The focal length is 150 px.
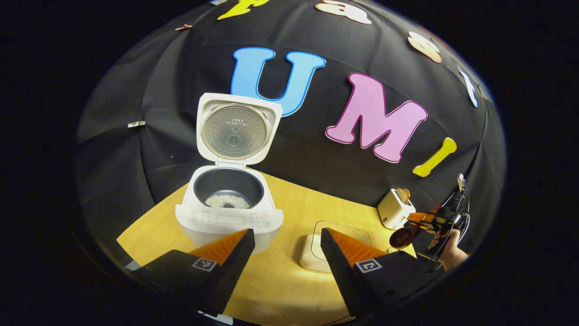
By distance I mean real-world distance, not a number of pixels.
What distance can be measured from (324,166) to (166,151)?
0.809 metres

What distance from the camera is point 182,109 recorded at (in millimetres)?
511

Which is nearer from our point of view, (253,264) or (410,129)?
(253,264)

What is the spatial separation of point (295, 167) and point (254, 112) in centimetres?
34.6

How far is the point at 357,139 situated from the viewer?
1.604ft

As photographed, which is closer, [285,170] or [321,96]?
[321,96]

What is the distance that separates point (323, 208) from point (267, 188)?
0.336m

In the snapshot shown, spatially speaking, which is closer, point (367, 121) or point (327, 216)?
point (367, 121)

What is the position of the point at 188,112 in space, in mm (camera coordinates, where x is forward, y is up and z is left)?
(522, 296, 481)

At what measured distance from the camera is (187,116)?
53.5 cm

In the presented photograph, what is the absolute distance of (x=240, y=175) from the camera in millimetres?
459

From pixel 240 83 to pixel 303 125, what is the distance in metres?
0.300

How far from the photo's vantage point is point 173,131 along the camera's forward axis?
54.2 centimetres

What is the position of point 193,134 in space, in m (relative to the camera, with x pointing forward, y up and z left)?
(0.603, 0.194, 0.490)

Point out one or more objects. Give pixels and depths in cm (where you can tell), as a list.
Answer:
- rice cooker [229,213]: 24.7 cm
- desk [280,281]
- white tray [311,256]: 33.5 cm
- toaster [395,208]: 55.3 cm
- spoon [402,236]

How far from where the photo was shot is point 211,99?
29.8 cm

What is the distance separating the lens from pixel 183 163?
655mm

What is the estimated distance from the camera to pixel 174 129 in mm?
541
